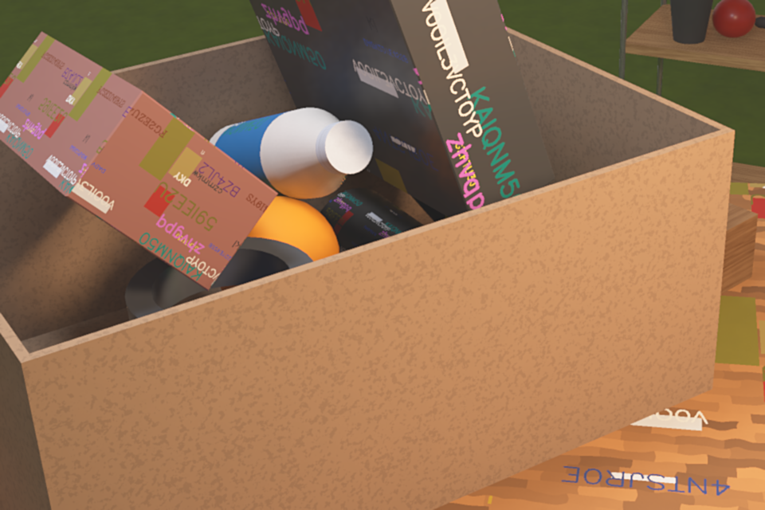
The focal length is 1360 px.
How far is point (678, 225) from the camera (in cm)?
74.7
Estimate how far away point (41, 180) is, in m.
0.862
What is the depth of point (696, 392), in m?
0.815
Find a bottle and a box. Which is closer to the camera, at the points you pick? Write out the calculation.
Bottle: pixel (298, 151), depth ≈ 78.7 cm
Box: pixel (129, 160), depth ≈ 67.6 cm
Comparison: 67.6 < 78.7
Answer: box
